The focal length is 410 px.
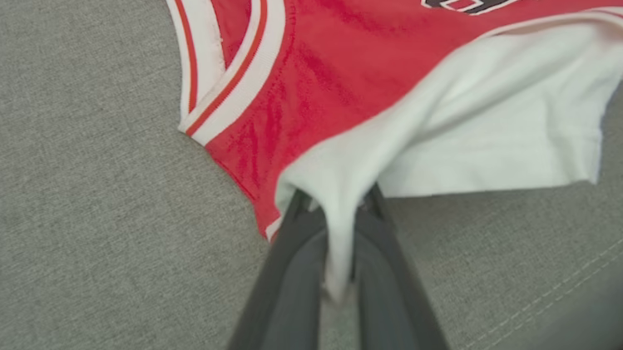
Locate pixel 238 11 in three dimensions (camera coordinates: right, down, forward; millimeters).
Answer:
(-41, -91, 219)

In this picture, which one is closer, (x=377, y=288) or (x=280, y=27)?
(x=377, y=288)

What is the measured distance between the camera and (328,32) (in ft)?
0.69

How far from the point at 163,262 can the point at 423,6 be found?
0.19 metres

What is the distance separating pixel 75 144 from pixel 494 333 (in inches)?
8.52

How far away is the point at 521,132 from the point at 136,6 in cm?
21.0

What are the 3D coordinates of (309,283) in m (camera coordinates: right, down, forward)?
(0.000, 0.018, 0.070)

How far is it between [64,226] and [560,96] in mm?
205

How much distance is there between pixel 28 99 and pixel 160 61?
6.9 cm

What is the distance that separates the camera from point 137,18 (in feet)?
0.73

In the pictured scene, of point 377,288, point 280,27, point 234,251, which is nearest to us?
point 377,288

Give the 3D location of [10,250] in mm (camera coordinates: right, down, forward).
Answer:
(-134, 34, 185)

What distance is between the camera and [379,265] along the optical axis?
2.88 inches

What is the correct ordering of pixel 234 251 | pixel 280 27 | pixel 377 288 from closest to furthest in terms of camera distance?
pixel 377 288, pixel 234 251, pixel 280 27

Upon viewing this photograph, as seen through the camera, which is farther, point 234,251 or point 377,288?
point 234,251

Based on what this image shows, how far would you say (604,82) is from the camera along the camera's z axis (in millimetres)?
124

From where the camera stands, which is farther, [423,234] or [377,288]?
[423,234]

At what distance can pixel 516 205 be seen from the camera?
19.9 centimetres

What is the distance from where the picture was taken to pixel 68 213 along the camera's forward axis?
0.621ft

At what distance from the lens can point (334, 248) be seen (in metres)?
0.08

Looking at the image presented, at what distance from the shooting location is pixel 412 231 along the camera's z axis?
19.2cm

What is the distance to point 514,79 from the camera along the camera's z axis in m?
0.12

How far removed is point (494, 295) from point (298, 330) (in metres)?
0.16
